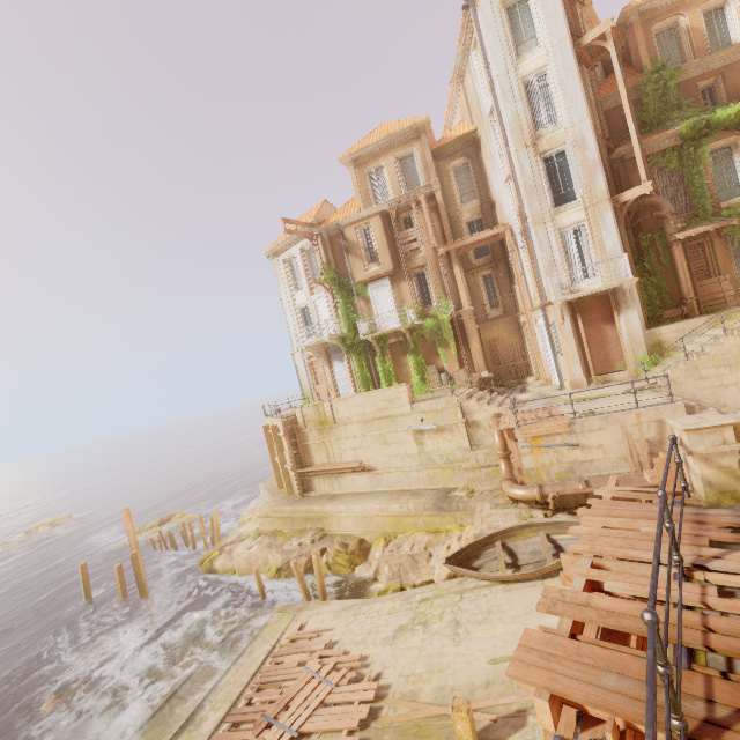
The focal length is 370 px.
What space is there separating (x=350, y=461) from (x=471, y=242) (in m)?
15.2

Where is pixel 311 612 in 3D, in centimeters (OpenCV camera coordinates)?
(-251, 1041, 1590)

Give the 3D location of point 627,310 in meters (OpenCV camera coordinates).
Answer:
(11.95, -2.77, 17.19)

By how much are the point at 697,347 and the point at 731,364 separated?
1.24m

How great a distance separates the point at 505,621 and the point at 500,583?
1770mm

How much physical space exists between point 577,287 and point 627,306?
235 cm

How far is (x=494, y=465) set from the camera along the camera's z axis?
1731cm

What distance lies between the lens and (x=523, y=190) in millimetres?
18734

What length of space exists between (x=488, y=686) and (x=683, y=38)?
3108 centimetres

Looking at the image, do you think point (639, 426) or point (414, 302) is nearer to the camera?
point (639, 426)

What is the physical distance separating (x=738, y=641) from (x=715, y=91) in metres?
28.7

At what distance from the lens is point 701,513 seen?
16.2 ft

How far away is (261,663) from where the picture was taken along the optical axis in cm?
1368

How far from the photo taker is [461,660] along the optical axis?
10.1 m

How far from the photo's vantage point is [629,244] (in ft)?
64.1

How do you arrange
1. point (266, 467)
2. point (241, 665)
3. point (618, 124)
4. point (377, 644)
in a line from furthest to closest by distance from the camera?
point (266, 467) → point (618, 124) → point (241, 665) → point (377, 644)

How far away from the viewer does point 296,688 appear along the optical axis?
11.4 metres

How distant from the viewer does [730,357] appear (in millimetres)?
14312

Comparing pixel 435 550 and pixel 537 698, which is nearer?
pixel 537 698

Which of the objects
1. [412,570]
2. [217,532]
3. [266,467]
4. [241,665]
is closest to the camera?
[241,665]

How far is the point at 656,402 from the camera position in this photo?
43.1 feet

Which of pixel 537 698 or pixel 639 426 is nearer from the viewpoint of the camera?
pixel 537 698

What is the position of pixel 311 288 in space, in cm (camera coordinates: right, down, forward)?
(-445, -621, 2820)
